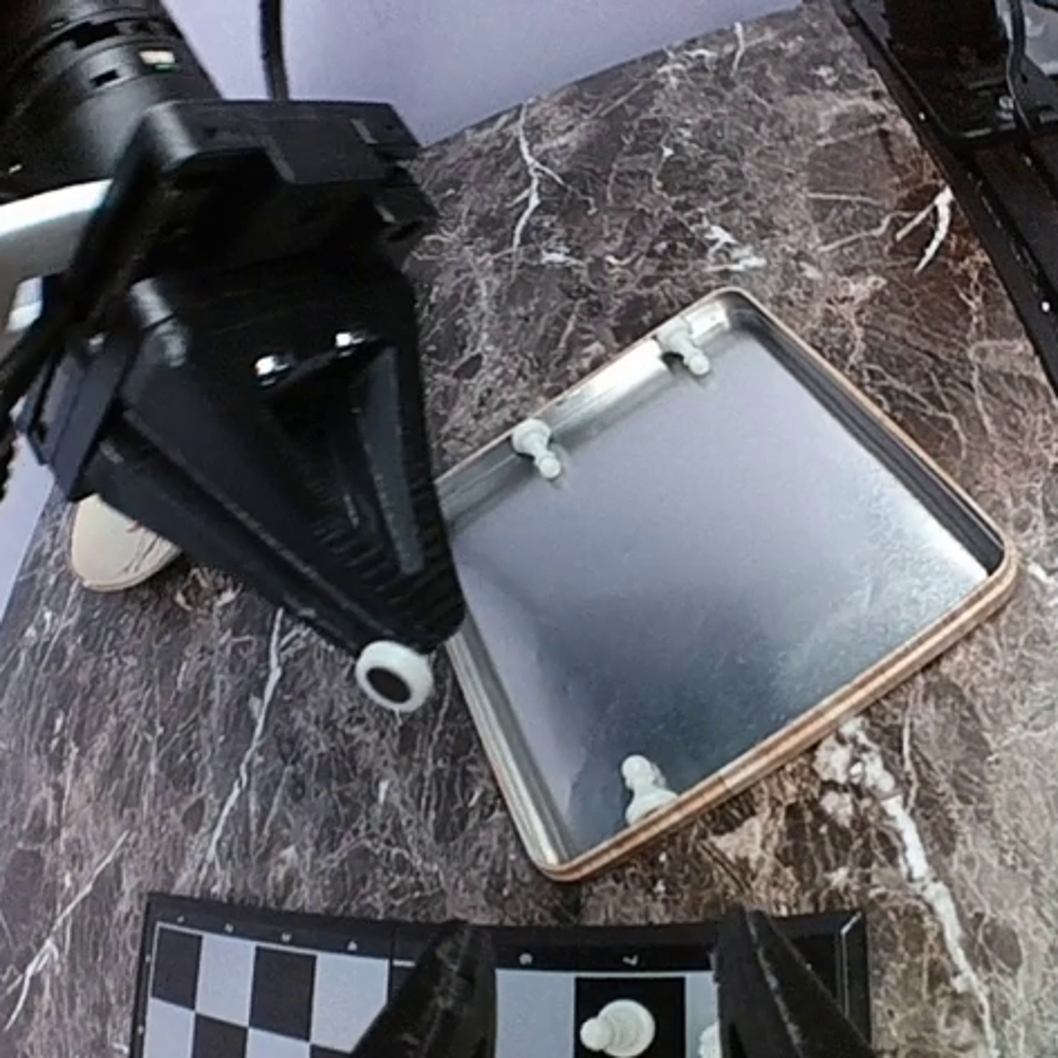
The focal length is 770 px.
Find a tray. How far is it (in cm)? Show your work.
Position in the image: (745, 559)
Endpoints: (473, 718), (893, 427)
Span in pixels = √((893 - 473)² + (718 - 427)²) = 511 px
Real span ≈ 17.1 cm
Distance = focal length × real span / span in pixels = 770 × 17.1 / 511 = 25.8 cm
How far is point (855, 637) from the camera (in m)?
0.217
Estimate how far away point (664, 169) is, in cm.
38.6
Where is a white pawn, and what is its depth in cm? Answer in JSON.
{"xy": [648, 790], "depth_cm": 21.5}
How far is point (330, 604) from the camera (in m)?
0.144
